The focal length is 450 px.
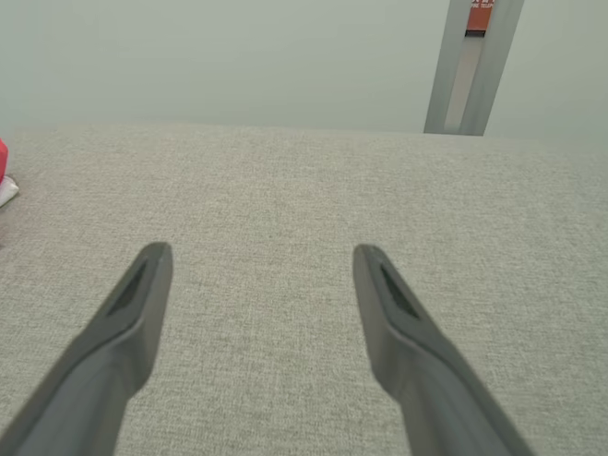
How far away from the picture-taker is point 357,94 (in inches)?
28.99

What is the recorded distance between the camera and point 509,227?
12.19 inches

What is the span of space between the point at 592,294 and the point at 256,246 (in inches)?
7.46

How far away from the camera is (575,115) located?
2.468 ft

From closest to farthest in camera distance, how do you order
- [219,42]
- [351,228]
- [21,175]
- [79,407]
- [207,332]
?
[79,407]
[207,332]
[351,228]
[21,175]
[219,42]

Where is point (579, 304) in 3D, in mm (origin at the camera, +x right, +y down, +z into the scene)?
(147, 41, 256)

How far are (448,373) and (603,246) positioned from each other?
0.278 meters

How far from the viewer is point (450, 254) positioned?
283mm

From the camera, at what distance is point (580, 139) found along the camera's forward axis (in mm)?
774

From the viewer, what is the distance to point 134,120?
0.751 meters

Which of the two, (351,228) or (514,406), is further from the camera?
(351,228)

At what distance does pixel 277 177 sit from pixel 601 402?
0.784 feet

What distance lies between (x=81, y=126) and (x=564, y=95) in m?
0.698

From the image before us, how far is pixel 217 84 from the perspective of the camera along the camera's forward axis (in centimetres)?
72.3

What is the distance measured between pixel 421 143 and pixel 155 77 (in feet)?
1.568

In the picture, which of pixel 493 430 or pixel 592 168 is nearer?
pixel 493 430

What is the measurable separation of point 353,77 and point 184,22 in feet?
0.898

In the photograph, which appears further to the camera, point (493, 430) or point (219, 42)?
point (219, 42)

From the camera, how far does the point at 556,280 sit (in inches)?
10.60

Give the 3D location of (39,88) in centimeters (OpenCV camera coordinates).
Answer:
(-45.1, -24.1, 71.8)

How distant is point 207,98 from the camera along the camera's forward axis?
735 mm

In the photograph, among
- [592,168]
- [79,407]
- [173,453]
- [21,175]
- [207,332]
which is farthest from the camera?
[592,168]

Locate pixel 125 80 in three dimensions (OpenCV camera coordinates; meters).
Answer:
(-0.295, -0.245, 0.716)
